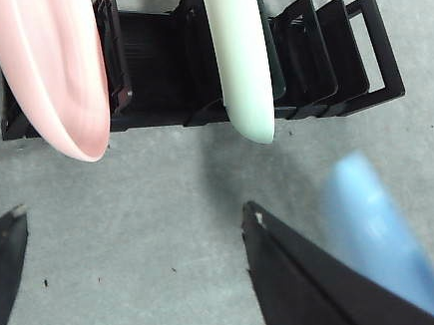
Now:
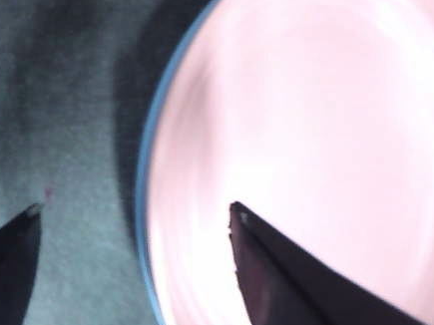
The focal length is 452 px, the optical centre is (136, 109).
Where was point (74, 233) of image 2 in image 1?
[112, 298]
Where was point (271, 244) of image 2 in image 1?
on the gripper
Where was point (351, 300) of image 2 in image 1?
on the gripper
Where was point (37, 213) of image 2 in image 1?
on the gripper
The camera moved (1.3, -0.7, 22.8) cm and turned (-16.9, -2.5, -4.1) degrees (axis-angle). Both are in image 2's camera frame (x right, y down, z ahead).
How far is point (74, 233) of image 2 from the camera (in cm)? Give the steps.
Match in image 1: (112, 298)
Lens distortion: small
Corrected for the turn = (112, 298) rotated by (16.9, 2.5, 4.1) degrees = (125, 153)
Shift in y = 153 - 233 = -80 px
Pixels from centre = 153 - 109 = 44 px
Depth = (focal length · move down - pixels from centre · move ahead) / shift = (452 · (-0.7) - 44 · 22.8) / (-80) = (-316.4 - 1003.2) / (-80) = -1319.6 / (-80) = 16.5 cm
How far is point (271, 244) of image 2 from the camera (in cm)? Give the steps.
Match in image 1: it moves with the camera, so can't triangulate
Depth by eye ≈ 9.6 cm
